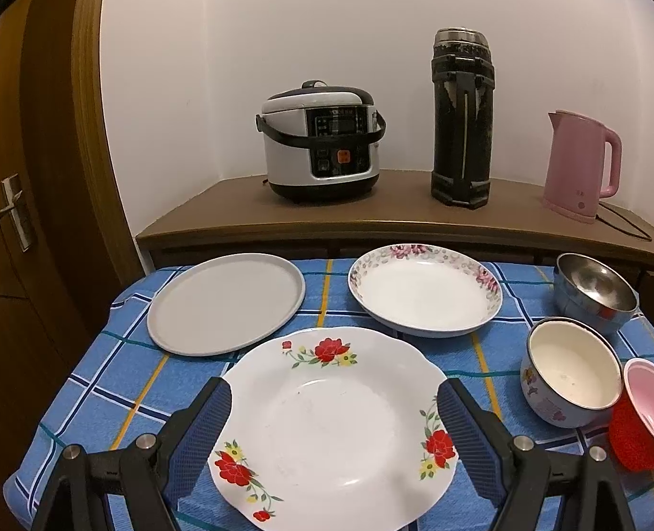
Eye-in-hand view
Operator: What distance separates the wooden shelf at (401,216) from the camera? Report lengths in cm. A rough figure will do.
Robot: 43
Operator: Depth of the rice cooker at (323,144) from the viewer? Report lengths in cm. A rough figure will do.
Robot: 43
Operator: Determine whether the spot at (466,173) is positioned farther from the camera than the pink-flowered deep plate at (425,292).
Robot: Yes
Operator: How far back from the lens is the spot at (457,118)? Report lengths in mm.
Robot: 388
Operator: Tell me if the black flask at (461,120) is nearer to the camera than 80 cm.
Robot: Yes
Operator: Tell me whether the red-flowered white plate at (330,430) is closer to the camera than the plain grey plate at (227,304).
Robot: Yes
